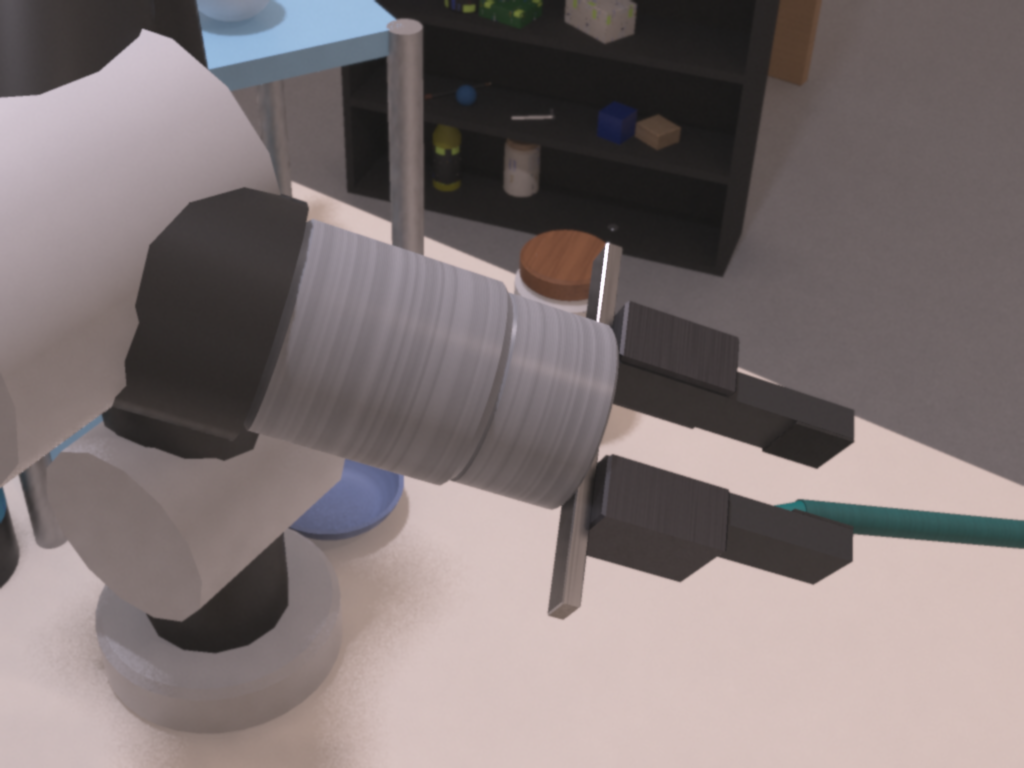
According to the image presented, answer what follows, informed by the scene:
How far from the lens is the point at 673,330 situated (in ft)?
1.50

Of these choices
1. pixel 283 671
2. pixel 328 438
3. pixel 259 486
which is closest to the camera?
pixel 328 438

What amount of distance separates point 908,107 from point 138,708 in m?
2.86

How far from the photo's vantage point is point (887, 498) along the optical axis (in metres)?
0.87

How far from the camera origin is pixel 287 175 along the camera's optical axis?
100.9 centimetres

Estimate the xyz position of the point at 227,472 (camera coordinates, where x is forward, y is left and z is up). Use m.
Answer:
(0.643, 0.131, -0.041)

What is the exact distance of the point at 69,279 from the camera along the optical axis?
0.36 metres

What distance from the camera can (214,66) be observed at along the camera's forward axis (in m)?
0.71

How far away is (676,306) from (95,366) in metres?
2.26

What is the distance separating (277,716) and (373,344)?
15.12 inches

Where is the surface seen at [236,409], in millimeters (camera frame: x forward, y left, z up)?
(397, 79, -7)

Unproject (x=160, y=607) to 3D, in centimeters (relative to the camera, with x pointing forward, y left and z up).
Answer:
(66.9, 16.9, -10.7)

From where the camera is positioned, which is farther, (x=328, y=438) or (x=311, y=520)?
(x=311, y=520)

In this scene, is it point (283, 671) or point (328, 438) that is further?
point (283, 671)

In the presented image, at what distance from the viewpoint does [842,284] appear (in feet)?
8.74

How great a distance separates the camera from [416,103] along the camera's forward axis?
77.0 cm

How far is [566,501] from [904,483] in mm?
510

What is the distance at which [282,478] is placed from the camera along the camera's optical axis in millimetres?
667

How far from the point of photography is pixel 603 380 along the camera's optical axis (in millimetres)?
420

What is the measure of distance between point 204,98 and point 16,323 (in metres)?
0.09

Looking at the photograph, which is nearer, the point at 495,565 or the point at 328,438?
the point at 328,438

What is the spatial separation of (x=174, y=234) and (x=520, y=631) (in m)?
0.45

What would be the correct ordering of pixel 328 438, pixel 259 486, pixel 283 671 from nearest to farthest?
1. pixel 328 438
2. pixel 259 486
3. pixel 283 671
